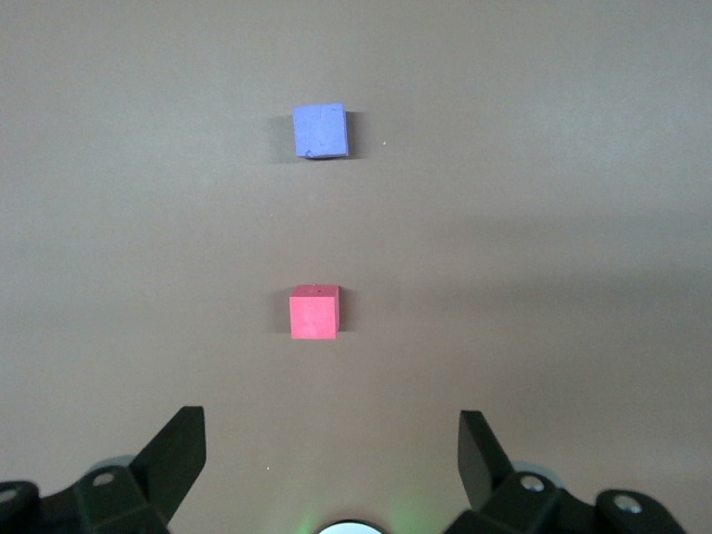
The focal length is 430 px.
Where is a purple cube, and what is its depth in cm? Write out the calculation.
Position in the image: (319, 122)
Edges: (318, 104), (322, 157)
Apparent size = √((322 - 318)² + (157 - 104)²) = 53 px
Actual size ≈ 6.2 cm
Depth = focal length · actual size / apparent size = 430 · 6.2 / 53 = 50.3 cm
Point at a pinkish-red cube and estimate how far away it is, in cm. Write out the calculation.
Position in the image: (313, 303)
Edges: (290, 312), (338, 312)
Apparent size = 338 - 290 = 48 px
Actual size ≈ 6.3 cm
Depth = focal length · actual size / apparent size = 430 · 6.3 / 48 = 56.4 cm
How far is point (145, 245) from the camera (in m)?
0.611
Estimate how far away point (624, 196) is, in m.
0.577
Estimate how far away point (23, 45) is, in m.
0.559
